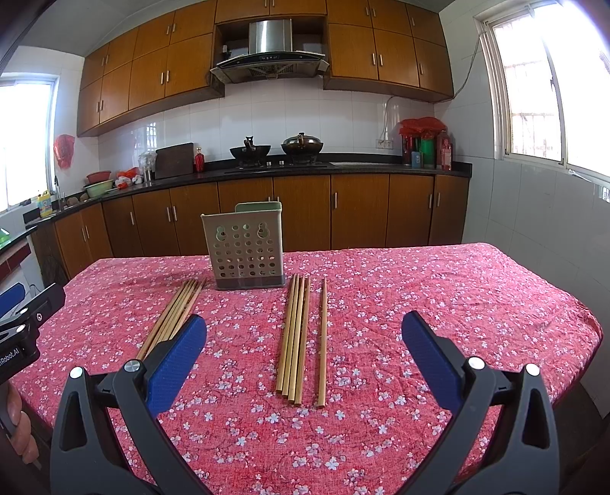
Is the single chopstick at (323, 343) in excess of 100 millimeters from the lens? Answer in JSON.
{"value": true}

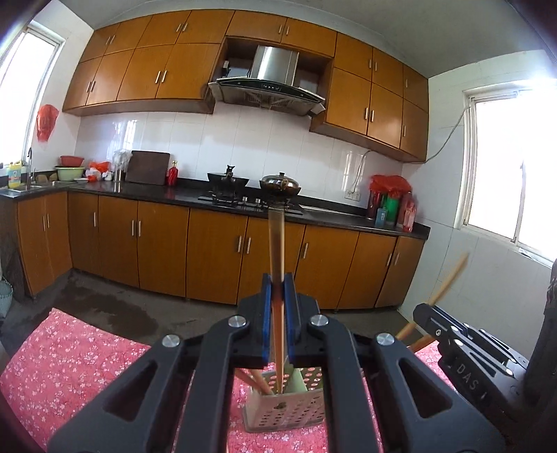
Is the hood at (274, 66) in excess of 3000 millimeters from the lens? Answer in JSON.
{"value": false}

